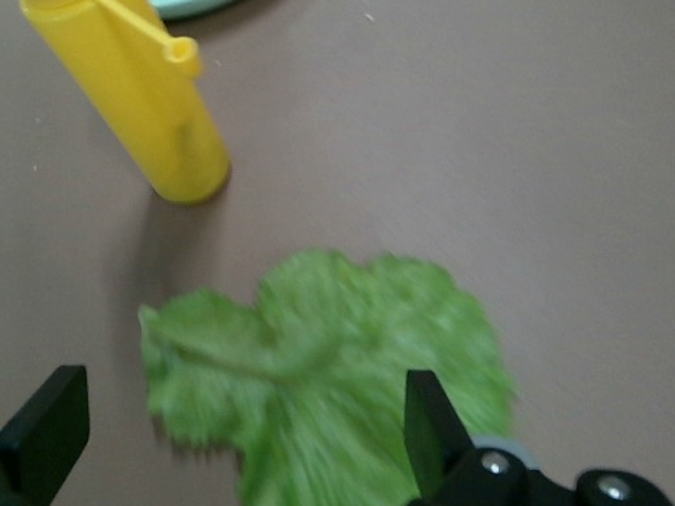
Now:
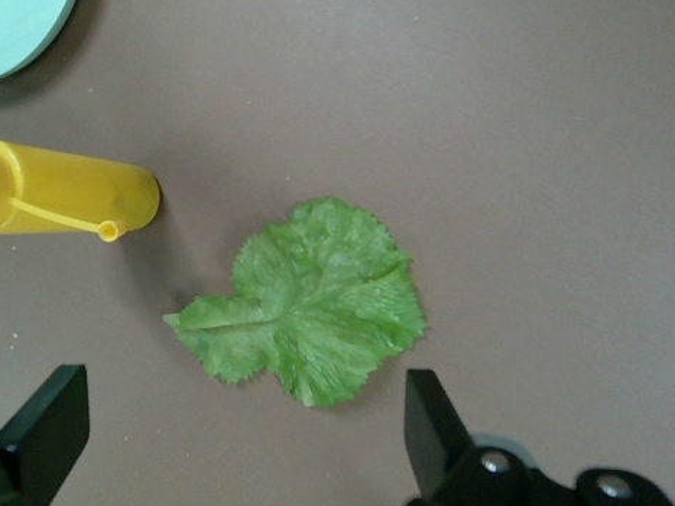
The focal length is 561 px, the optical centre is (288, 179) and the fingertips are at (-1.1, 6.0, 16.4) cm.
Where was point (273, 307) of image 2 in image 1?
[293, 354]
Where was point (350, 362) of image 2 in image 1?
[366, 480]
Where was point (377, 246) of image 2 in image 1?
[472, 348]
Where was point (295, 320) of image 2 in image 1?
[308, 391]
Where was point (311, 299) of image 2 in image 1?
[344, 374]
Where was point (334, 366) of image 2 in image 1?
[338, 478]
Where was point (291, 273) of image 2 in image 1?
[336, 327]
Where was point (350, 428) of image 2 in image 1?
out of view
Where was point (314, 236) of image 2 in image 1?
[389, 296]
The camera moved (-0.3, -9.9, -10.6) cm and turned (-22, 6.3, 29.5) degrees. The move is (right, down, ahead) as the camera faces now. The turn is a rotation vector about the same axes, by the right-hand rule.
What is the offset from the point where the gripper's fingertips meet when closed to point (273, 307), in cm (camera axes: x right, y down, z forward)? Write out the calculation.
Match in image 1: (293, 354)
Lens distortion: small
Without the rotation = (293, 354) rotated by (22, -6.3, -29.5) degrees = (263, 133)
Parallax in y = 133 − 307 = -174 px
Pixels from centre = 133 − 179 = -46 px
Depth = (focal length × move down − pixels from centre × move ahead) ÷ parallax = (561 × (-9.9) − (-46) × (-10.6)) ÷ (-174) = (-5553.9 − 487.6) ÷ (-174) = -6041.5 ÷ (-174) = 34.7 cm
Right of the camera = (x − centre x) × depth ÷ focal length = (273 − 288) × 34.7 ÷ 561 = -0.9 cm
Down from the camera = (y − centre y) × depth ÷ focal length = (307 − 179) × 34.7 ÷ 561 = 7.9 cm
Offset = (right, down, depth) − fingertips = (-0.9, 7.9, 34.7) − (-1.1, 6.0, 16.4) = (0.2, 1.9, 18.3) cm
Would the fingertips close on that exact spot? no
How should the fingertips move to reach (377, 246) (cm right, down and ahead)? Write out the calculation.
Match in image 1: (472, 348)
Lens distortion: small
Without the rotation = (472, 348) rotated by (22, -6.3, -29.5) degrees = (409, 43)
Parallax in y = 43 − 246 = -203 px
Pixels from centre = 43 − 179 = -136 px
Depth = (focal length × move down − pixels from centre × move ahead) ÷ parallax = (561 × (-9.9) − (-136) × (-10.6)) ÷ (-203) = (-5553.9 − 1441.6) ÷ (-203) = -6995.5 ÷ (-203) = 34.5 cm
Right of the camera = (x − centre x) × depth ÷ focal length = (377 − 288) × 34.5 ÷ 561 = 5.5 cm
Down from the camera = (y − centre y) × depth ÷ focal length = (246 − 179) × 34.5 ÷ 561 = 4.1 cm
Offset = (right, down, depth) − fingertips = (5.5, 4.1, 34.5) − (-1.1, 6.0, 16.4) = (6.6, -1.9, 18.1) cm
Would the fingertips close on that exact spot? no
